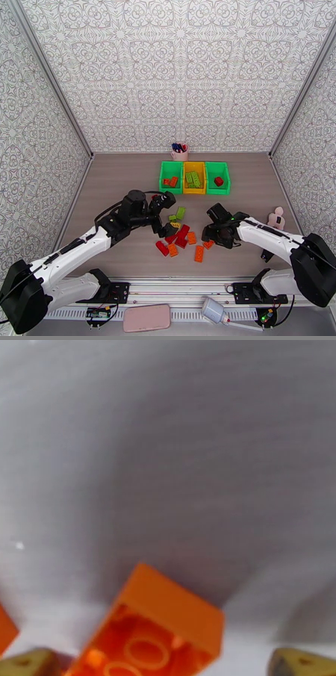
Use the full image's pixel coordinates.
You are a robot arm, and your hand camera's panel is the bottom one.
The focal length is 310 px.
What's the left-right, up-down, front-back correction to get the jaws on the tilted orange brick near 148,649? Left: 0.8 centimeters, up: 1.0 centimeters, forward: 0.0 centimeters.
